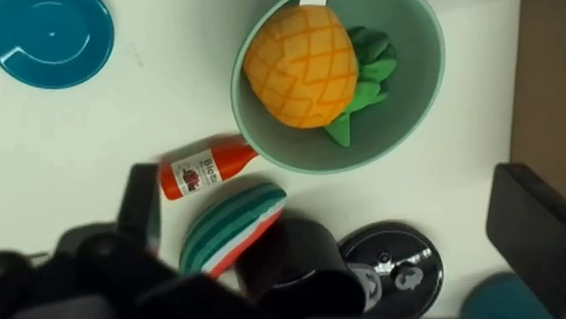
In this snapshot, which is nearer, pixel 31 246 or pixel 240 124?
pixel 240 124

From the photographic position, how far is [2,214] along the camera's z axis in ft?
1.792

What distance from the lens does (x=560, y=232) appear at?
0.137m

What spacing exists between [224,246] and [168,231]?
2.73 inches

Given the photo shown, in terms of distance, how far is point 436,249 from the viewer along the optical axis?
68.0 centimetres

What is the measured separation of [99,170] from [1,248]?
12.6 cm

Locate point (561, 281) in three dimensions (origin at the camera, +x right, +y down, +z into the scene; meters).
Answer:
(0.058, 0.025, 0.140)

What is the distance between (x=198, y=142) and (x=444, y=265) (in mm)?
340

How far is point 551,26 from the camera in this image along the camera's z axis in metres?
0.547

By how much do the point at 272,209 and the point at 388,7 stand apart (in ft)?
0.695

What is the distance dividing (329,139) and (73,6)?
23.8cm

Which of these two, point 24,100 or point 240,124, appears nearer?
point 240,124

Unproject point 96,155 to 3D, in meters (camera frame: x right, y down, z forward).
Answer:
(-0.169, -0.003, 0.540)

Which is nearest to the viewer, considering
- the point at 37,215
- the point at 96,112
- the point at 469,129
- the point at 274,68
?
the point at 274,68

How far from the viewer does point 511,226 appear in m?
0.159

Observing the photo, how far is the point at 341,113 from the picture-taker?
513 mm

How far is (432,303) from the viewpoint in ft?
2.310

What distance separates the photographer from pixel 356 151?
1.702ft

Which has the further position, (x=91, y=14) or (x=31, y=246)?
(x=31, y=246)

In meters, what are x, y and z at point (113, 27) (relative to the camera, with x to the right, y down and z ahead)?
(-0.139, -0.108, 0.484)

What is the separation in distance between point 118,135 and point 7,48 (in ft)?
0.406

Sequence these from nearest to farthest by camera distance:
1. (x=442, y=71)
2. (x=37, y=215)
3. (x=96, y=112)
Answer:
(x=442, y=71) < (x=96, y=112) < (x=37, y=215)

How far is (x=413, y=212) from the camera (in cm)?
67.8
